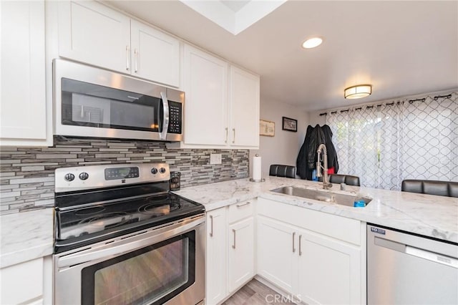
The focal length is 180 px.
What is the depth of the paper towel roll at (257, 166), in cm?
214.3
